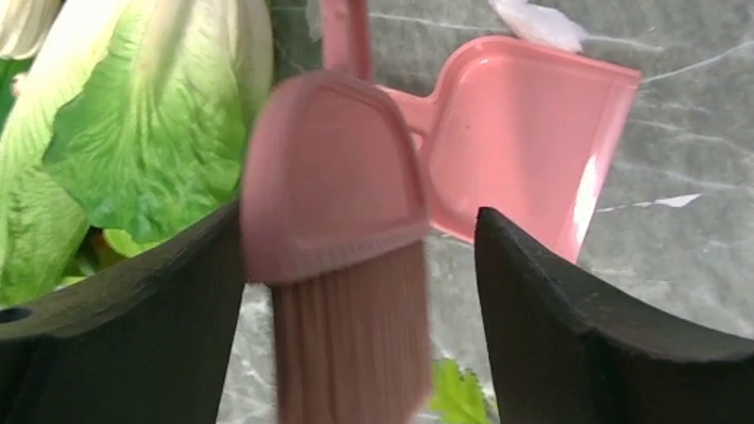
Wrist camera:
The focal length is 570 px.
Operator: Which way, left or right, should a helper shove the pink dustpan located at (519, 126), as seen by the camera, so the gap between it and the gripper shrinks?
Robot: left
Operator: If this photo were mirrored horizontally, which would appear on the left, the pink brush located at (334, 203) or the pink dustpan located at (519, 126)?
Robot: the pink dustpan
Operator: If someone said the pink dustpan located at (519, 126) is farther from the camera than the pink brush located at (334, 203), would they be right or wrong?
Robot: right
